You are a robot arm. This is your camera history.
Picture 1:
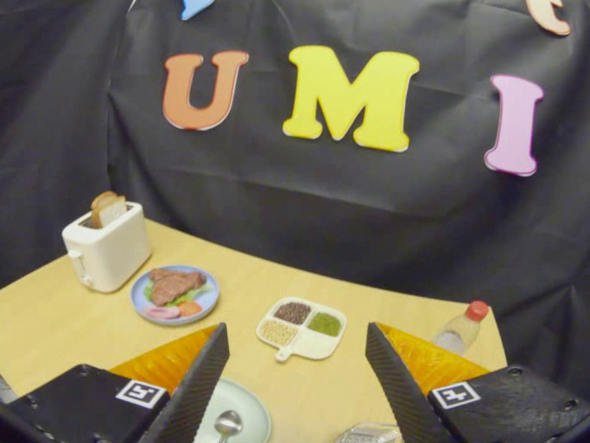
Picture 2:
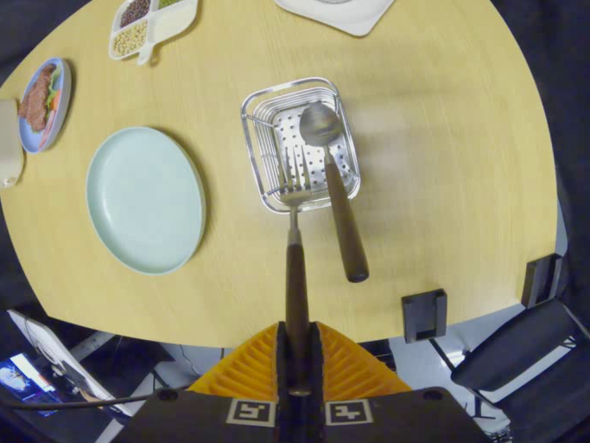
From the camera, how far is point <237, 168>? about 30.4cm
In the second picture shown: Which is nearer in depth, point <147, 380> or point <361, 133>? point <361, 133>
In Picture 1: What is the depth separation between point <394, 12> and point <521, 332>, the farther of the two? about 17.4cm
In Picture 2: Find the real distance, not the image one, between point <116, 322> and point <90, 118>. about 42.9cm
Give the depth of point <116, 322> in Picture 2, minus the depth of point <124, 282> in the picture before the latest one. -12.8cm
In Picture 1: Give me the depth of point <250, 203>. about 89.5cm
